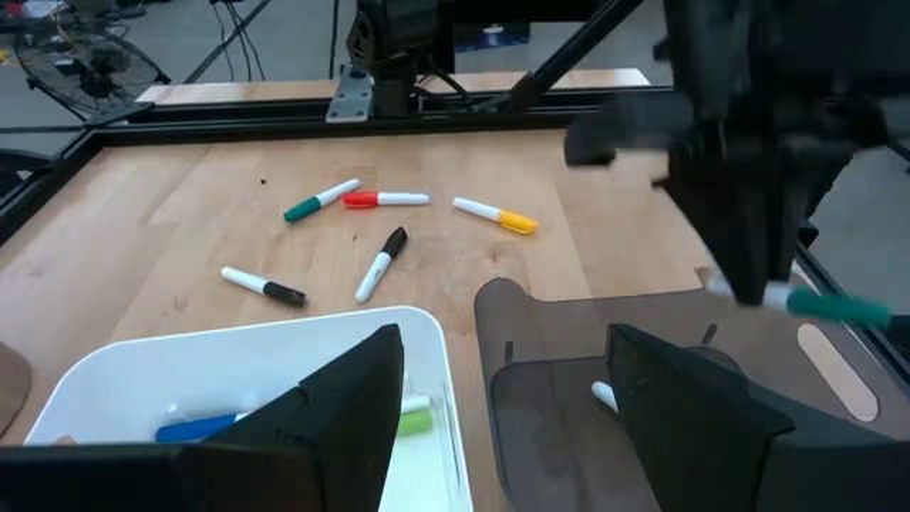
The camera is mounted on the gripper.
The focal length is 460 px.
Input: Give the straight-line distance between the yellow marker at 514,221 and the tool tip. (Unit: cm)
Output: 32.4 cm.
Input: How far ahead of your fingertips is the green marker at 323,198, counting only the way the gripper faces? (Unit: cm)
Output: 35.8 cm.
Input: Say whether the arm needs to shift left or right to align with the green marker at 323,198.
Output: Left.
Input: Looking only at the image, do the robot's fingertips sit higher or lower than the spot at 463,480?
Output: Higher.
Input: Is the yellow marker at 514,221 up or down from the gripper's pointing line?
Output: Down.
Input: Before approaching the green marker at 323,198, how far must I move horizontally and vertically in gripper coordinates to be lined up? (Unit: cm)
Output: 14.7 cm to the left, 4.4 cm down.
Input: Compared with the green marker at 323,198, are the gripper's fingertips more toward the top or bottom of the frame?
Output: Bottom.
